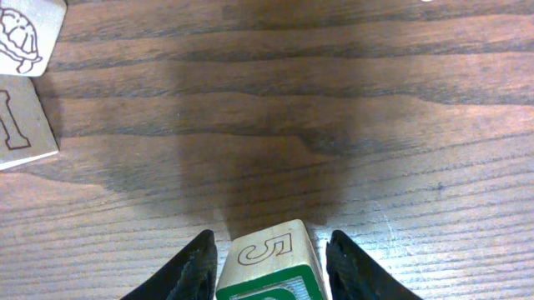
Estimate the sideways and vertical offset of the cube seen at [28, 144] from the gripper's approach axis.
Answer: left by 3.2 inches / up by 1.3 inches
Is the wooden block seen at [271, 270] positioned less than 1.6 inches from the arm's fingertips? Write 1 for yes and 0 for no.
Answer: 1
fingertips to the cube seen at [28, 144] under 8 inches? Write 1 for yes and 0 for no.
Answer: 1
